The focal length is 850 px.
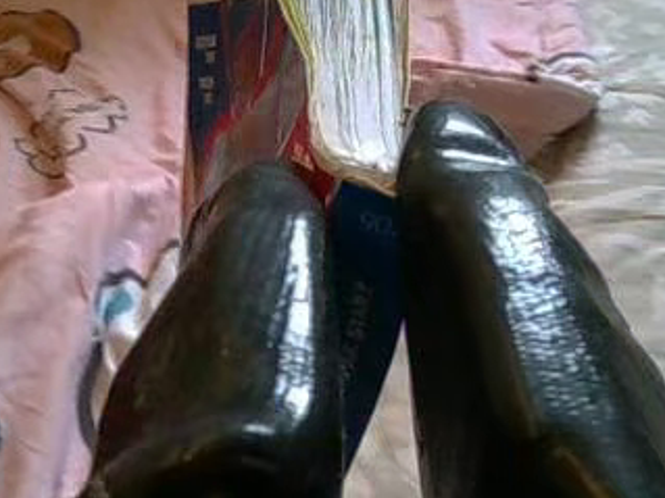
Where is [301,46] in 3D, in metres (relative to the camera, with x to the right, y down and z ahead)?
(-0.004, -0.027, 0.110)

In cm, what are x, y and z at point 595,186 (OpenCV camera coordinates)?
(21.6, -5.1, 68.4)

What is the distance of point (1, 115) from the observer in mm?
765

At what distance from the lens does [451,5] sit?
91.6cm

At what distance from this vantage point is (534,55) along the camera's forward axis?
2.699 feet

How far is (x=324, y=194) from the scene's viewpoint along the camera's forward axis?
0.280ft

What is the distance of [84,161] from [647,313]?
44.8 centimetres

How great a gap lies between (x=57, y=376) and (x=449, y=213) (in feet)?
1.458

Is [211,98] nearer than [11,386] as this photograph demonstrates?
Yes

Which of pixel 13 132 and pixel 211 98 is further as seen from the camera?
pixel 13 132

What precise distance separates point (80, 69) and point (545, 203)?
0.818 metres

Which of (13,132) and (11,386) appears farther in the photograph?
(13,132)

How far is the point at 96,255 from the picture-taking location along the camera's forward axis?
1.762 feet

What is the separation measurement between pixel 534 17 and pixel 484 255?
34.37 inches

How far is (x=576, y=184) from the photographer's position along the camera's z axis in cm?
68.8

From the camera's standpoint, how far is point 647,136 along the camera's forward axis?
737 mm

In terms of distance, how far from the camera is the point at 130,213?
0.574 metres
